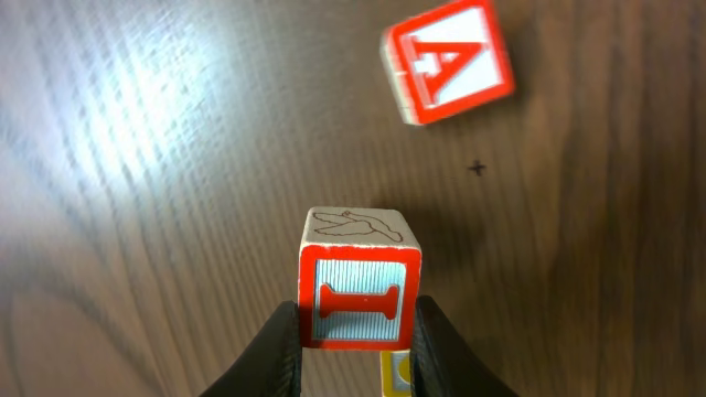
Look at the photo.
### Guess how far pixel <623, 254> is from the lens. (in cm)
14.3 centimeters.

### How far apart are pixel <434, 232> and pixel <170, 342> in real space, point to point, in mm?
130 millimeters.

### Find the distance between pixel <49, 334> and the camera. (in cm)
16.6 centimeters.

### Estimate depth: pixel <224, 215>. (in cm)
14.9 centimeters.

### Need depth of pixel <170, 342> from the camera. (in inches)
6.4 inches.

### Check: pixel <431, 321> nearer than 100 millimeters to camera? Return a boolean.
True

